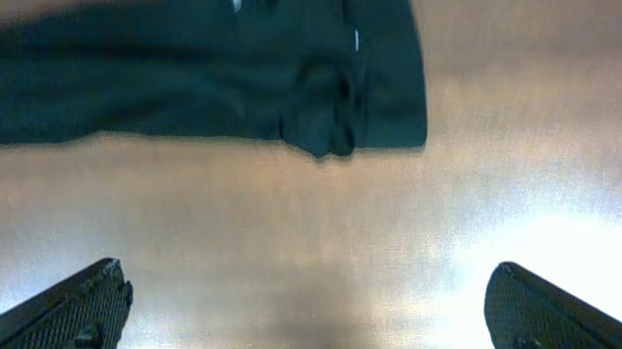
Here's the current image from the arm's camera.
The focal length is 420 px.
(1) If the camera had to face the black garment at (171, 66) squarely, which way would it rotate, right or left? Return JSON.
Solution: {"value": "left"}
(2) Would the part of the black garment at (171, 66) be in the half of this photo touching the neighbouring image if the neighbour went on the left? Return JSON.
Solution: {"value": "yes"}
